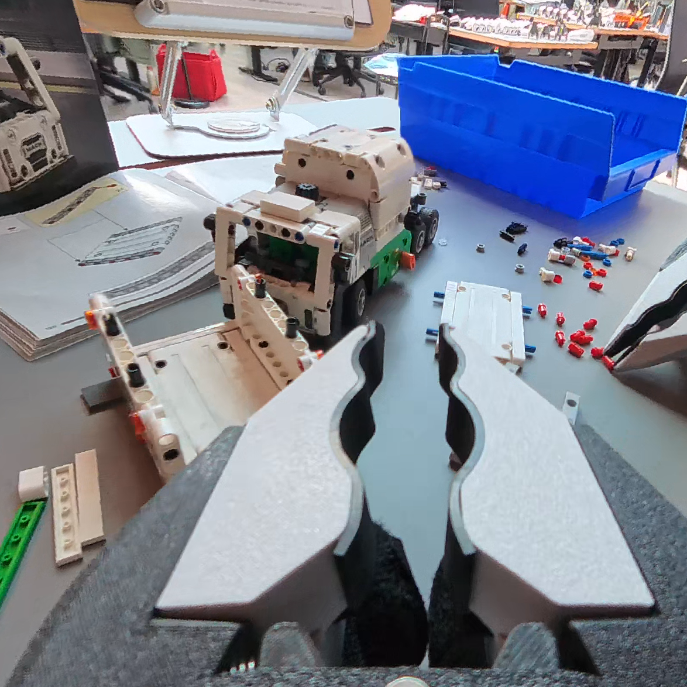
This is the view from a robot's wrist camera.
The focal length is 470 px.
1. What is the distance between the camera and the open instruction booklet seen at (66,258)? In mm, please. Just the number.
365
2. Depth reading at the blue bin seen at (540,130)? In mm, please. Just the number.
473
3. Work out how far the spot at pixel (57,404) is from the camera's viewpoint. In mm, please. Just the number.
257
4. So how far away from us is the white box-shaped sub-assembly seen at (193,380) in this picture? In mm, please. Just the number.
251
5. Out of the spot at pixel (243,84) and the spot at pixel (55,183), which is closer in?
spot at pixel (55,183)
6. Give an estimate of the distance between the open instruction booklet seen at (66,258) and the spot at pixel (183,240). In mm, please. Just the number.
76
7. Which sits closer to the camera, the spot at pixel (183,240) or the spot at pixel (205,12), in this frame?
spot at pixel (183,240)
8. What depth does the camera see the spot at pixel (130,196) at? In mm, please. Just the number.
426
